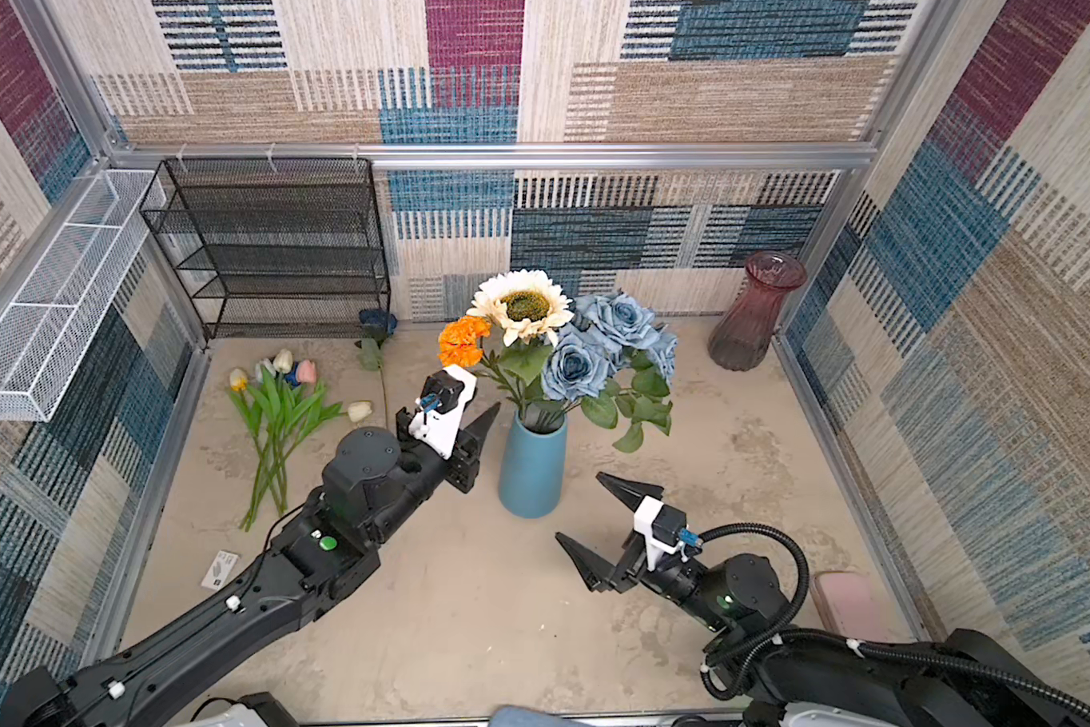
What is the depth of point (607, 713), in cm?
81.1
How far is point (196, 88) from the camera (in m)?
0.89
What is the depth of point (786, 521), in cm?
96.2
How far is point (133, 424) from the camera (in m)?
1.03
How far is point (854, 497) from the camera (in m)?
1.04
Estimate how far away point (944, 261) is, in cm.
85.0
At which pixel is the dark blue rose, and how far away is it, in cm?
(380, 319), 117.4 cm
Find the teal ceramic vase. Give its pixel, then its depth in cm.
(533, 467), 84.3 cm
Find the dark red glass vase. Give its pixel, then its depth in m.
(741, 333), 1.105 m
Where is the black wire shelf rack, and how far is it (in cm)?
(264, 247), 113.0 cm
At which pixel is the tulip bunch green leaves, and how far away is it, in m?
(288, 400), 1.073 m
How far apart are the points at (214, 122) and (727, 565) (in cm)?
93.5
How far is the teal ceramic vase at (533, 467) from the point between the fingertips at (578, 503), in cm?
11.3
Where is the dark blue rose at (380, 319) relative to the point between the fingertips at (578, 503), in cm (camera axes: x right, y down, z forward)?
-30.6, -27.1, 43.0
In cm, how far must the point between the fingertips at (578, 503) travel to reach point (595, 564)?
8.3
